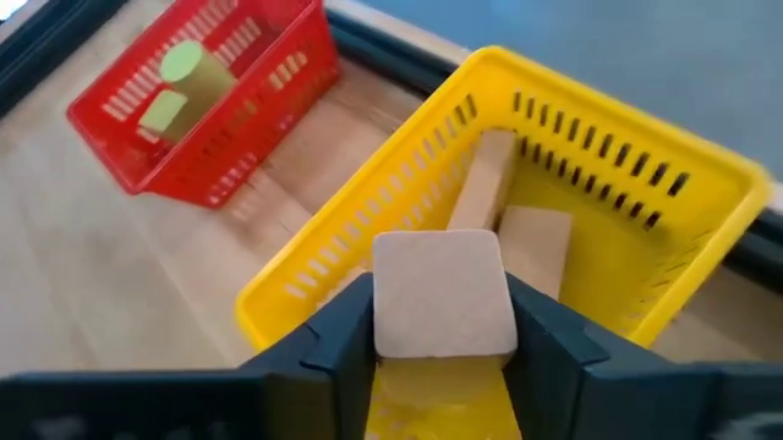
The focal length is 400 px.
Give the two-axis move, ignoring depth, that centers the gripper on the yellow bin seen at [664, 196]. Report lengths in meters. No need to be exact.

Relative to where the gripper currently aims, the yellow bin seen at [664, 196] lies 0.09 meters right and 0.01 meters up.

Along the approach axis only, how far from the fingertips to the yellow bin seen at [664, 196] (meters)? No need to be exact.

The approach depth from the fingertips to the yellow bin seen at [664, 196] is about 0.05 meters.

